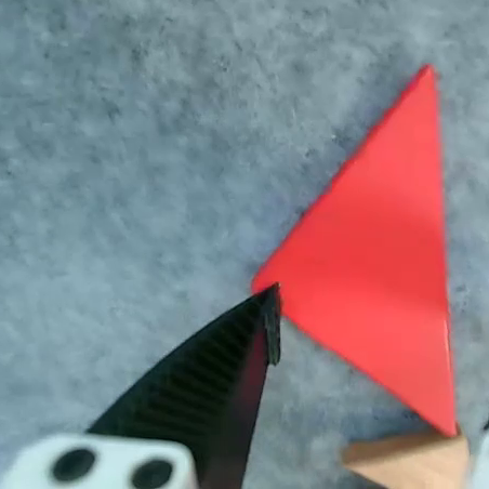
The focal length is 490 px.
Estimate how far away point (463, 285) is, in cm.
12.5
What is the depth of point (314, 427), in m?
0.139
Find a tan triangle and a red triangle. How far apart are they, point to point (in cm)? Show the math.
Tan triangle: at (421, 461), depth ≈ 13.0 cm
Red triangle: at (358, 272), depth ≈ 11.8 cm
Gap across the image ≈ 5.4 cm
Depth gap = 13.0 - 11.8 = 1.2 cm
Straight-line distance = sqrt(gap across the image^2 + depth gap^2) = sqrt(5.4^2 + 1.2^2) = 5.5 cm
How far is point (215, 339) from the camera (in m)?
0.106
